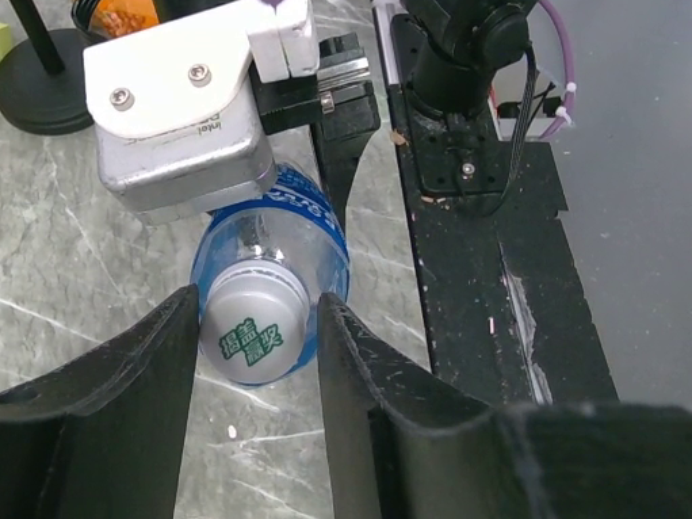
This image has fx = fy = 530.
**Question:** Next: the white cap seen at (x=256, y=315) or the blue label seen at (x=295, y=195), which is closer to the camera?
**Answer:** The white cap is nearer the lens.

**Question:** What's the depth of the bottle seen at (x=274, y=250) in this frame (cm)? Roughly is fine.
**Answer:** Around 16 centimeters.

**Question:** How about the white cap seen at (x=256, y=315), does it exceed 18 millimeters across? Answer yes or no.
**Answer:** Yes.

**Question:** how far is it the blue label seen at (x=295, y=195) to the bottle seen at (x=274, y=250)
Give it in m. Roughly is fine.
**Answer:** It's about 0.03 meters.

